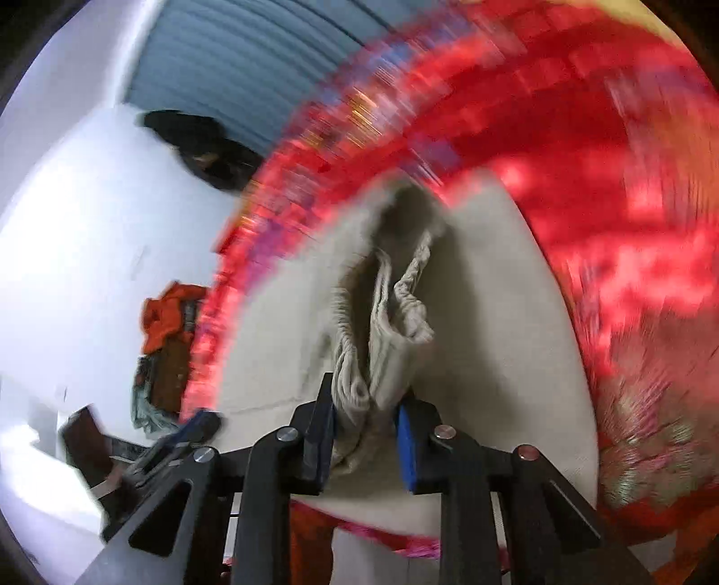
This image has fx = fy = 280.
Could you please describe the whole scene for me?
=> A black two-fingered gripper is pinching a bunched-up part of a beige-grey cloth item that lies on a bright red, multicoloured patterned fabric. To the left there is a pale floor with a few dark and orange items on it, and a ridged blue-grey surface is visible at the top. The view is wide-angle, with dark curved corners and some blur.
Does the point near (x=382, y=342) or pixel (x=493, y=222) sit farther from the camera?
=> pixel (x=493, y=222)
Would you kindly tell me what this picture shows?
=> It shows a black gripper grasping a folded beige-grey piece of cloth on top of a colourful, mostly red patterned fabric.
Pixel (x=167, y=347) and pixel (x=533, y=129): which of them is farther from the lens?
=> pixel (x=167, y=347)
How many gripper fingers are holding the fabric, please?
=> Two gripper fingers are holding it.
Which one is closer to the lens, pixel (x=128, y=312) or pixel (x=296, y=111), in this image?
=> pixel (x=128, y=312)
